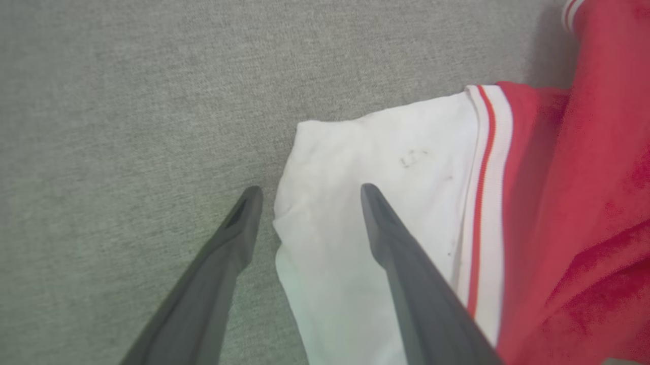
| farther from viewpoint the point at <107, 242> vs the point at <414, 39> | the point at <414, 39> |
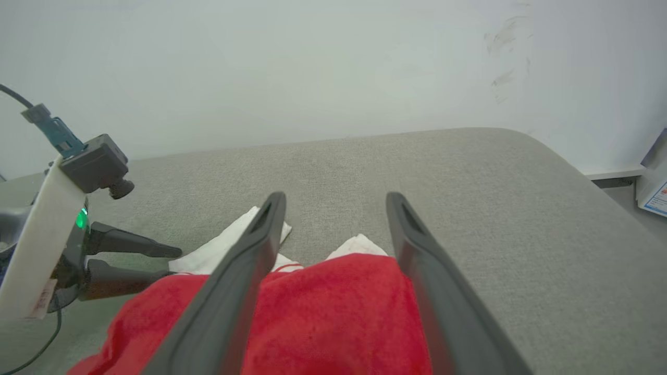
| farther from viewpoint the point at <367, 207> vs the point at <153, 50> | the point at <153, 50> |
